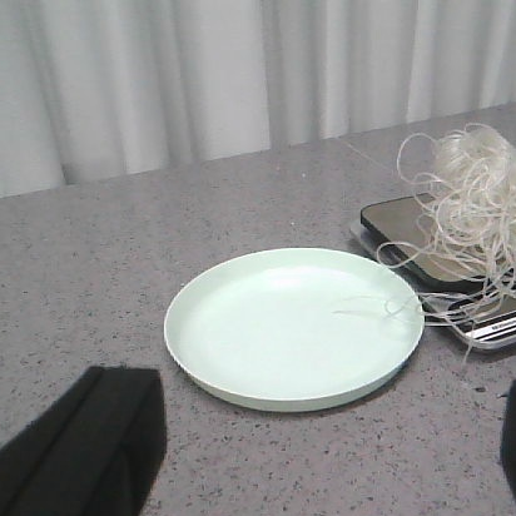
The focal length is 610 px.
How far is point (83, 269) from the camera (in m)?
0.540
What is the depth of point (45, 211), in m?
0.645
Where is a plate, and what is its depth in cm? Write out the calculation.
Position in the image: (283, 328)
Endpoints: (164, 330), (422, 330)
Span in the image = 422 - 164 = 258 px
Actual span ≈ 18.3 cm
Distance from the camera = focal length * actual span / span in the image = 610 * 18.3 / 258 = 43.3 cm
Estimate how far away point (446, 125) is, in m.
0.876
